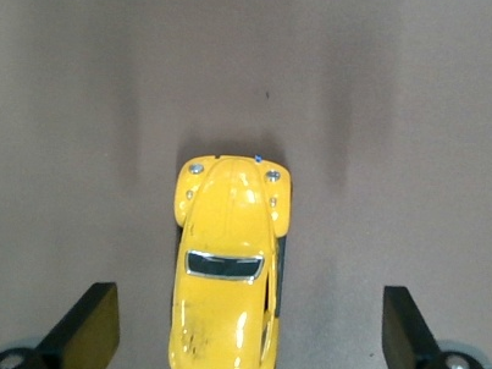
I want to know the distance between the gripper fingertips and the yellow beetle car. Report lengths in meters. 0.040
